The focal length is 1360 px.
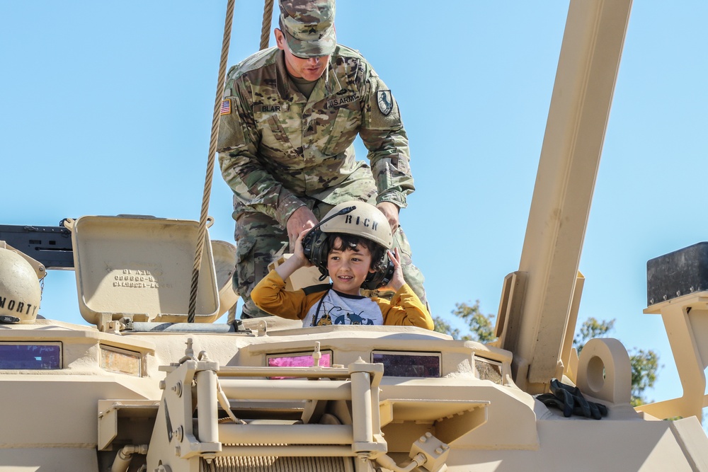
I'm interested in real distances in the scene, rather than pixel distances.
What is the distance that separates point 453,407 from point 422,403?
0.16 m

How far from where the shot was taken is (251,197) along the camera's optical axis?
389 inches

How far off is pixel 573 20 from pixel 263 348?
277 centimetres

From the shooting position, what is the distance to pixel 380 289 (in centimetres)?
817

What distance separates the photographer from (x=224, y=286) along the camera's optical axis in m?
11.2

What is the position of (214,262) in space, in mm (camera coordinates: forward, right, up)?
(11602, -1183, -223)

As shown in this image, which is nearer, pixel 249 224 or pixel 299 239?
pixel 299 239

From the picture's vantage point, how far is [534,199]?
8297 millimetres

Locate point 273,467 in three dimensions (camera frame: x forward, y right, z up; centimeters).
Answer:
(573, -34, -97)

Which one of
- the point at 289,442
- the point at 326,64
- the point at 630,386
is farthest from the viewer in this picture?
the point at 326,64

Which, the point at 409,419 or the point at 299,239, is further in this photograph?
the point at 299,239

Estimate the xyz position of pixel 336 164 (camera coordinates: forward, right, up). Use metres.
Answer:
(10.20, -0.13, 0.53)

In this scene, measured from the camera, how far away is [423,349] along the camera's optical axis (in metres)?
6.88

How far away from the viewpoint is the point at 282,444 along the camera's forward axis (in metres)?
5.66

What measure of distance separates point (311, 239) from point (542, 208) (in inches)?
55.2

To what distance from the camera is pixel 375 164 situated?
9.95 metres

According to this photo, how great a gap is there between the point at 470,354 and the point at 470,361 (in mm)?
36

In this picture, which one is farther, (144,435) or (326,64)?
(326,64)

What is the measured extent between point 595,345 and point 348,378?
7.20 feet

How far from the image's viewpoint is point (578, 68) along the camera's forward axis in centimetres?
795

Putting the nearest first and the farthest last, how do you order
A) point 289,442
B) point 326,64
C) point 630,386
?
point 289,442, point 630,386, point 326,64

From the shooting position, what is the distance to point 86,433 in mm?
6340

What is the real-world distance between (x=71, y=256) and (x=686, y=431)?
717 centimetres
